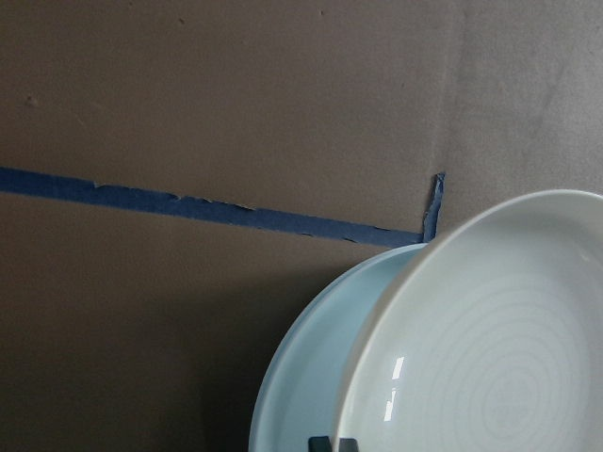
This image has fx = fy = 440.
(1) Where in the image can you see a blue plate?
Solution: (320,377)
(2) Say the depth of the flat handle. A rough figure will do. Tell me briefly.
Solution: I can't tell, because I don't see any flat handle.
